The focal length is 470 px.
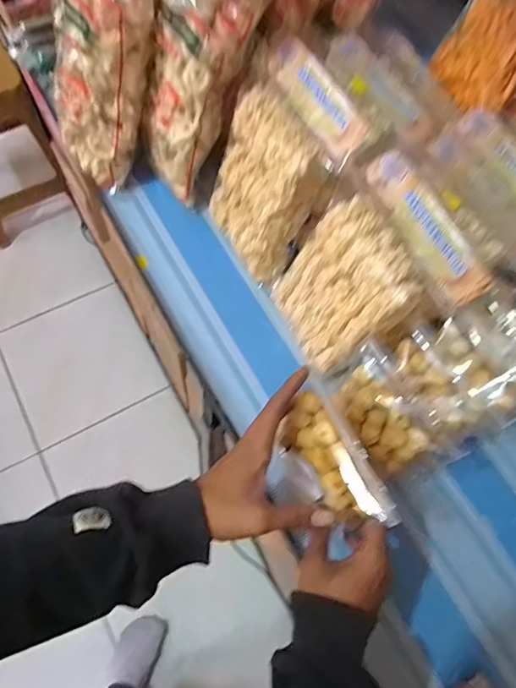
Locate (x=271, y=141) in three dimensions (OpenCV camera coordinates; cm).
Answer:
(1.5, -23.6, 55.1)

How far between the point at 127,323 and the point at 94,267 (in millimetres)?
409

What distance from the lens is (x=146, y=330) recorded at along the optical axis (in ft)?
4.75

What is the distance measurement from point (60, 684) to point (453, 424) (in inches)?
42.59

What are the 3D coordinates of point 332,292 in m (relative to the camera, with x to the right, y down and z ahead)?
(0.087, -0.060, 0.551)

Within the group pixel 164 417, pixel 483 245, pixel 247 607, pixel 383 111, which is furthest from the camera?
pixel 164 417

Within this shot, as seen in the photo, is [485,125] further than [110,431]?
No

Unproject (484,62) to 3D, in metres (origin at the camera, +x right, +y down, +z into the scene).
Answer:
(0.287, -0.357, 0.599)

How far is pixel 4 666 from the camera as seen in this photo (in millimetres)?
1012

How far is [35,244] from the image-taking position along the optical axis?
1.68 meters

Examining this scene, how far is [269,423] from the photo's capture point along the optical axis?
407 millimetres

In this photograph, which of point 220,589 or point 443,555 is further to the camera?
point 220,589

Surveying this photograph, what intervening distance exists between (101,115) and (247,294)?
319mm

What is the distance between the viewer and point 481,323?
1.841 ft

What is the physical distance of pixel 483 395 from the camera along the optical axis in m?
0.52

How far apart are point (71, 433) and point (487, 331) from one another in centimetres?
121.9

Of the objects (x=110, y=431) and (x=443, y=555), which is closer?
(x=443, y=555)

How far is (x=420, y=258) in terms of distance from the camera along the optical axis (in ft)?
1.55

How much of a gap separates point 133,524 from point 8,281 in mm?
1604

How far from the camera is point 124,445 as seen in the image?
138.6 centimetres

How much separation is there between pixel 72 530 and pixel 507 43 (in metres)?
0.71

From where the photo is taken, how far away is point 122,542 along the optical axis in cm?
35.2

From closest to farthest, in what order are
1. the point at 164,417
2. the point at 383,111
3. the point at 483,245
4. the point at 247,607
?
the point at 483,245
the point at 383,111
the point at 247,607
the point at 164,417
